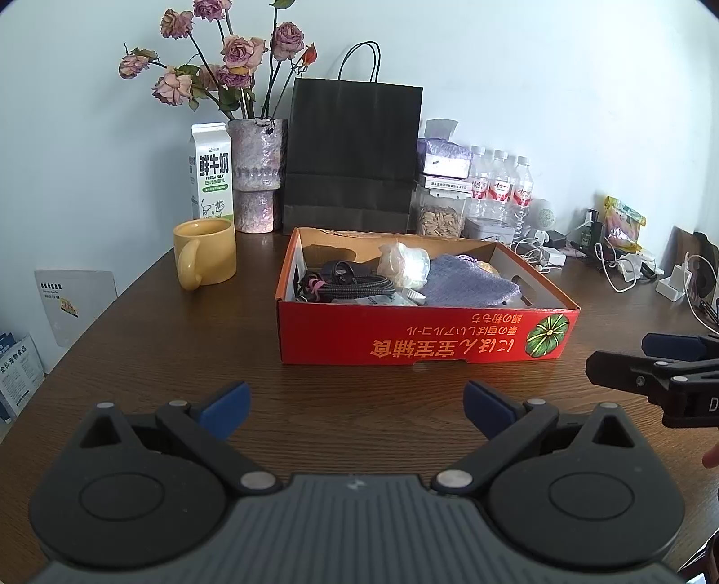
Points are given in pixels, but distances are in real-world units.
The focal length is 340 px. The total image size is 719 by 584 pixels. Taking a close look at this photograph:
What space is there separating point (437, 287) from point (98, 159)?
926 mm

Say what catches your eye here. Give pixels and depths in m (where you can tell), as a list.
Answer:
- black paper bag (353,152): 0.617 m
- table (179,359): 0.313 m
- yellow mug (205,251): 0.430 m
- coiled black cable (346,282)
- crinkled clear bag (401,265)
- milk carton (210,173): 0.558 m

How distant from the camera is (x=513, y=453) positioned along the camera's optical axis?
0.066m

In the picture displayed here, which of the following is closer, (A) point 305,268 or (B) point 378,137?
(A) point 305,268

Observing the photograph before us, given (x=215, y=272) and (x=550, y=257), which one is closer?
(x=215, y=272)

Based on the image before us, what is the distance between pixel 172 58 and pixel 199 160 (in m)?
0.365

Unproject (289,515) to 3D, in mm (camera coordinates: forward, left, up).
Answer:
(49, 12, -37)

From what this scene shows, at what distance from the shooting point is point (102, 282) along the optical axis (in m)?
0.819

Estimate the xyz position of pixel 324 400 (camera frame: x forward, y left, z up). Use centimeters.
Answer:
(28.6, 2.9, -8.8)

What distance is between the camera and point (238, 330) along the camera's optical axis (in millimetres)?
369

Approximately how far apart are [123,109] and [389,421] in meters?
0.935

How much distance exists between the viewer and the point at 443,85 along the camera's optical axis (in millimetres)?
644

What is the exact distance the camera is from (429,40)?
590 mm

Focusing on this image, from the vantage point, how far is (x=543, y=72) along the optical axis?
615 mm

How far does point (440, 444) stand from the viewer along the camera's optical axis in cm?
24.8

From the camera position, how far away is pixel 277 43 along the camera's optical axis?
0.438m

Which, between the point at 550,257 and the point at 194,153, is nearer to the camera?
the point at 194,153
